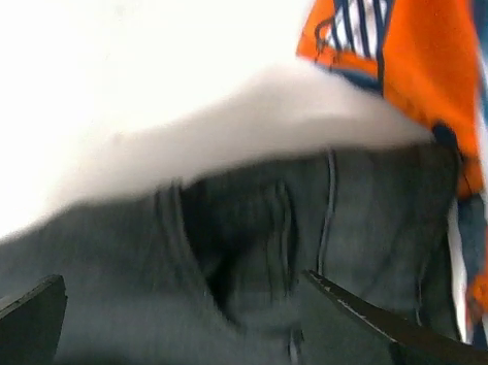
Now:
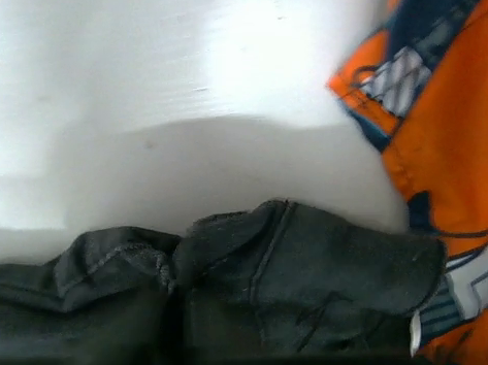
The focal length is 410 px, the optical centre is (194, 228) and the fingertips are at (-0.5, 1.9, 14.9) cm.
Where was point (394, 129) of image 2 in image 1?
[379, 69]
